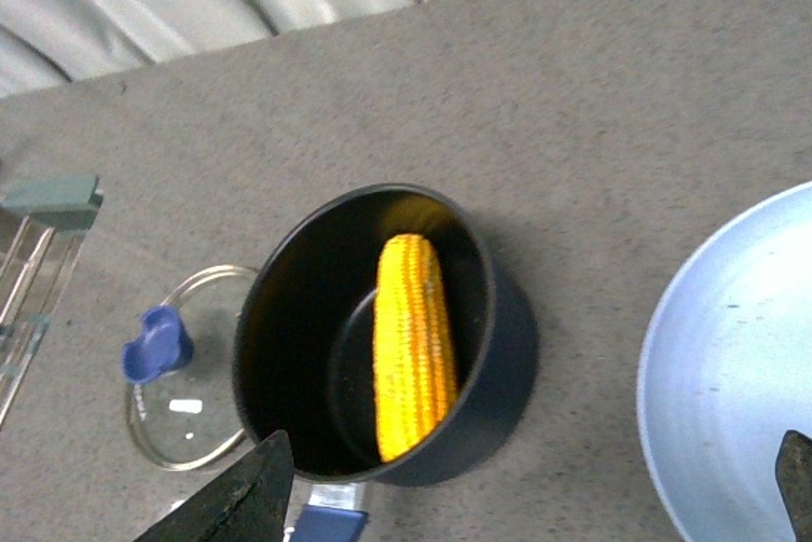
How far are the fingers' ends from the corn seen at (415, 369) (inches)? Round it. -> 10
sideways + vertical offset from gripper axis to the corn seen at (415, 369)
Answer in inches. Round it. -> 2 to the left and 5 down
